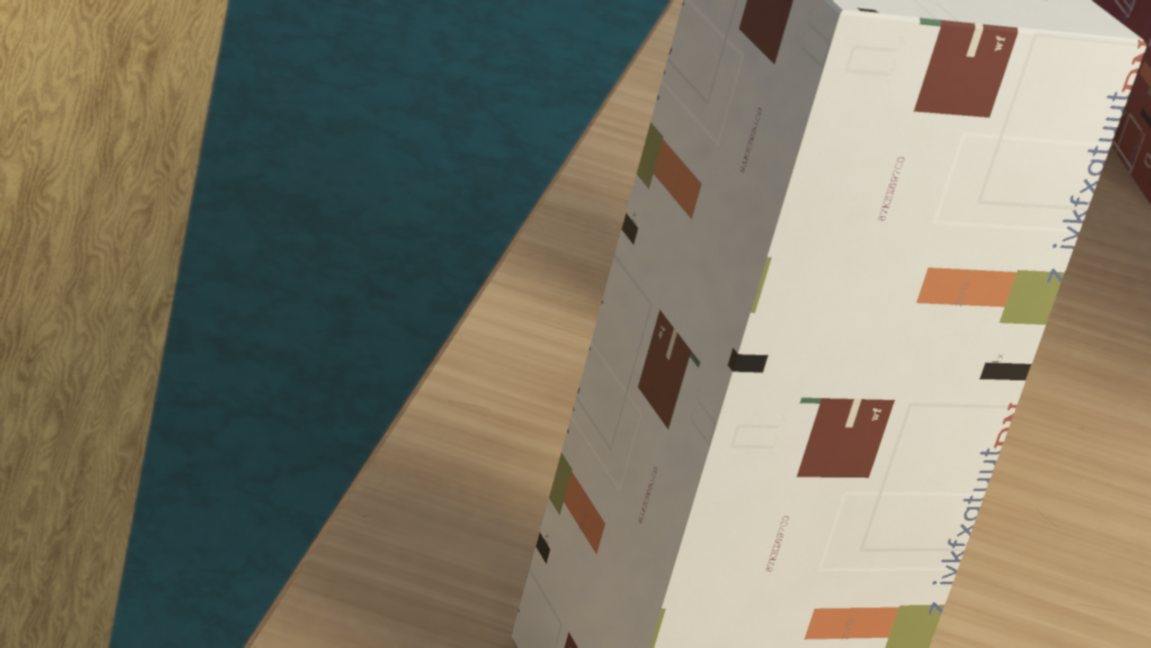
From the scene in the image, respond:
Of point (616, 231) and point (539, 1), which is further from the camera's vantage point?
point (539, 1)

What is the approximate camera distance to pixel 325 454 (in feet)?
7.639

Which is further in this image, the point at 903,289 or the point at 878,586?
the point at 878,586

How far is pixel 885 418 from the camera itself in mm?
551

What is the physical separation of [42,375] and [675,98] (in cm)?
66.1

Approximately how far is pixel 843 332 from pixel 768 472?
0.036 metres

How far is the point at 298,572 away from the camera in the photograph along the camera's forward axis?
0.637 metres

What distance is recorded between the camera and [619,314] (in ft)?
1.907

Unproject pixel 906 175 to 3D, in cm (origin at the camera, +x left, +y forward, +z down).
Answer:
(-6.9, 52.0, -3.1)

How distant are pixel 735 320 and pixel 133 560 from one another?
163.5 centimetres

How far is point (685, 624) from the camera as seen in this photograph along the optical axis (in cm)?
56.1

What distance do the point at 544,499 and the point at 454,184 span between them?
2266 millimetres

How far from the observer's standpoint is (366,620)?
0.624 metres

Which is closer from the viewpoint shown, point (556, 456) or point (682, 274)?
point (682, 274)

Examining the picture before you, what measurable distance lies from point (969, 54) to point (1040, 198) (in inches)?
1.68

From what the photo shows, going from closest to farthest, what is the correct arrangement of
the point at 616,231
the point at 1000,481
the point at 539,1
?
the point at 1000,481, the point at 616,231, the point at 539,1

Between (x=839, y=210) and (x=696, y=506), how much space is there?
0.074 meters

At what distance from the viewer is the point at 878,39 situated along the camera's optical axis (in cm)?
50.0

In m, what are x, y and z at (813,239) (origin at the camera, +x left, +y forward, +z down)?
(-0.049, 0.519, -0.018)

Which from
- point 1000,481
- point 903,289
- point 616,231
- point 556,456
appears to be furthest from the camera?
point 616,231

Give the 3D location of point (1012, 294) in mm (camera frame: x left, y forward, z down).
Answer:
(-96, 546, -6)

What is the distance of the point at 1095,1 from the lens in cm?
112.3

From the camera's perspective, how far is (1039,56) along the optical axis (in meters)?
0.516
